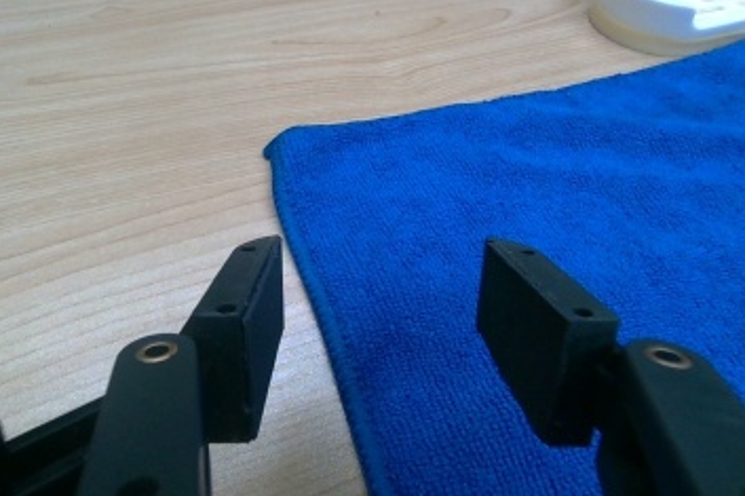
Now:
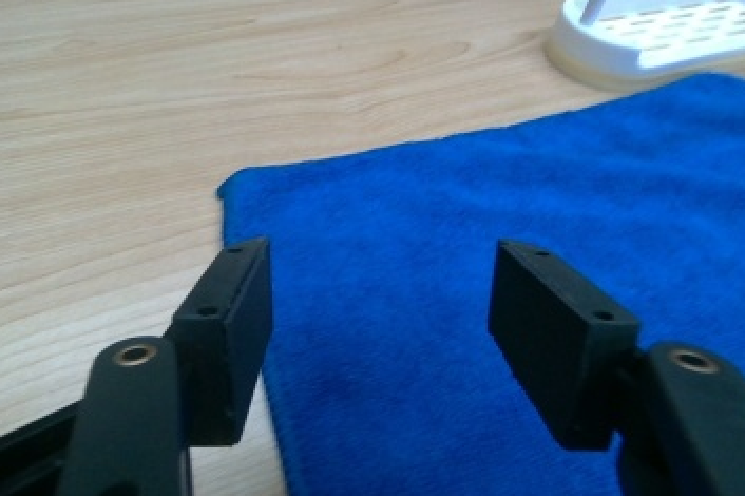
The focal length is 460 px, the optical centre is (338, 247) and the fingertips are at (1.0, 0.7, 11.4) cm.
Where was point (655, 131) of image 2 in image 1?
[712, 94]
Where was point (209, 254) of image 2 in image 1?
[258, 212]
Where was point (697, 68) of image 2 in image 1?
out of view
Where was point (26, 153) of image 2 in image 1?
[70, 114]
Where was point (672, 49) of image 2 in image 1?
[726, 11]
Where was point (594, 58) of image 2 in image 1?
[644, 20]
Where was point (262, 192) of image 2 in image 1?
[311, 150]
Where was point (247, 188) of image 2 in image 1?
[296, 146]
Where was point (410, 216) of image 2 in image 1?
[462, 175]
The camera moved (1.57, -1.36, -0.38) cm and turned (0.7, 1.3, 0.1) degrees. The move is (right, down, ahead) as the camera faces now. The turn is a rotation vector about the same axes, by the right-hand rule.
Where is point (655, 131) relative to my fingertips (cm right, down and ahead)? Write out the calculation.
Same point in image 1: (712, 94)
Lens distortion: small
Corrected for the turn = (712, 94) rotated by (-0.7, -1.3, -0.1) degrees = (693, 102)
Shift in x = 693 - 655 = 38 px
Pixels from centre = 693 - 338 = 355 px
Depth = (focal length · move right - pixels from centre · move ahead) / shift = (460 · 1.57 - 355 · (-0.38)) / 38 = (722.2 - (-134.9)) / 38 = 857.1 / 38 = 22.6 cm
Right of the camera ≈ 15.8 cm
Down from the camera ≈ -5.8 cm
Offset = (right, down, depth) - fingertips = (15.8, -5.8, 22.6) - (1.0, 0.7, 11.4) = (14.8, -6.5, 11.2) cm
Would closing now pinch that exact spot? no
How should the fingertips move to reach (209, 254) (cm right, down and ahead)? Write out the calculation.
Same point in image 1: (258, 212)
Lens distortion: small
Corrected for the turn = (258, 212) rotated by (-0.7, -1.3, -0.1) degrees = (247, 218)
Shift in x = 247 - 209 = 38 px
Pixels from centre = 247 - 338 = -91 px
Depth = (focal length · move right - pixels from centre · move ahead) / shift = (460 · 1.57 - (-91) · (-0.38)) / 38 = (722.2 - 34.58) / 38 = 687.62 / 38 = 18.1 cm
Right of the camera = (x - centre x) · depth / focal length = (209 - 338) · 18.1 / 460 = -5.1 cm
Down from the camera = (y - centre y) · depth / focal length = (254 - 247) · 18.1 / 460 = 0.3 cm
Offset = (right, down, depth) - fingertips = (-5.1, 0.3, 18.1) - (1.0, 0.7, 11.4) = (-6.1, -0.4, 6.7) cm
Would closing now pinch that exact spot? no
